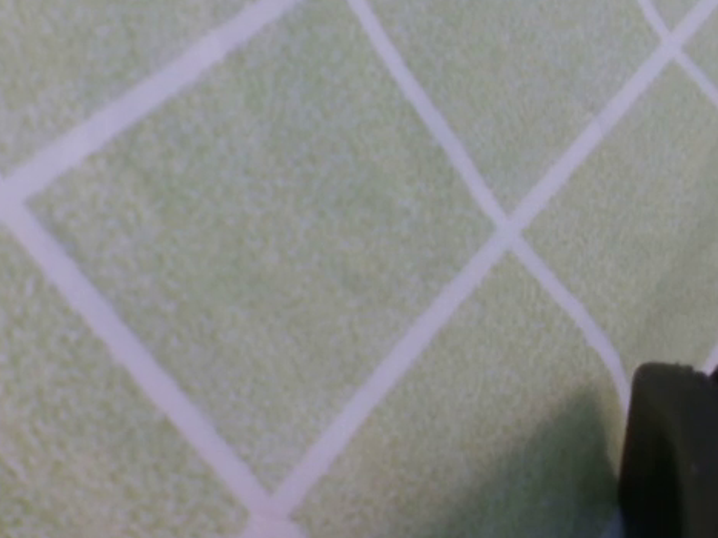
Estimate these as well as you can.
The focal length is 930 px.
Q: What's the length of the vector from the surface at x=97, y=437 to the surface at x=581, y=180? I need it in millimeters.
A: 73 millimeters
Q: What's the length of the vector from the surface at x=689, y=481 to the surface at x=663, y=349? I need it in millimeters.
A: 44 millimeters
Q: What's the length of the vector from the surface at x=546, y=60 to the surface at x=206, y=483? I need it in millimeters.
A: 73 millimeters
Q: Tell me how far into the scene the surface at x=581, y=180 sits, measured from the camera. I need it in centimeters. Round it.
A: 13 centimeters
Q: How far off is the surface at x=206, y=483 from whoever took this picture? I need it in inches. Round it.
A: 4 inches
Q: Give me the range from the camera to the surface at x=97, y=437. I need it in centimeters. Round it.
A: 8 centimeters
